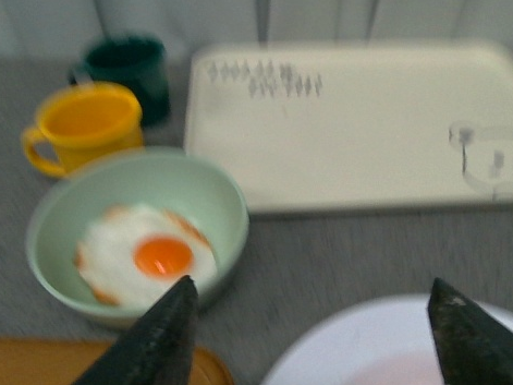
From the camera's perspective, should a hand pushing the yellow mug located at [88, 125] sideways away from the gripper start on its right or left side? right
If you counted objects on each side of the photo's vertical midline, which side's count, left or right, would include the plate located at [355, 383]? right
